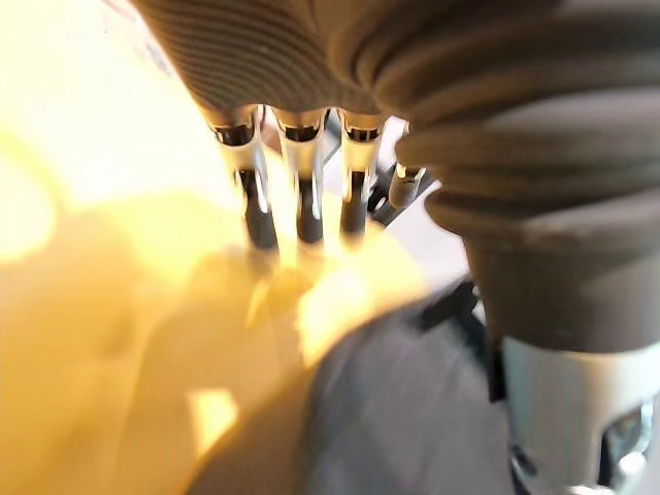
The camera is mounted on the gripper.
For this photo, is pixel (429, 421) or pixel (154, 350) closer to the camera? pixel (154, 350)
Distance of pixel (414, 185) from the lens? I'd estimate 5.2 in.
I wonder if pixel (84, 374) is further away from the camera than pixel (119, 215). (yes/no) No
How far off is pixel (18, 248) from pixel (119, 215)? Roughly 1.3 in.
Depth reading at pixel (18, 248)? Roughly 3.7 in from the viewpoint.
Not the pixel distance, the real one: how far is pixel (414, 185) from pixel (154, 350)? I get 4.6 in.
For this image, determine the depth of pixel (51, 338). Estimated at 3.5 in.
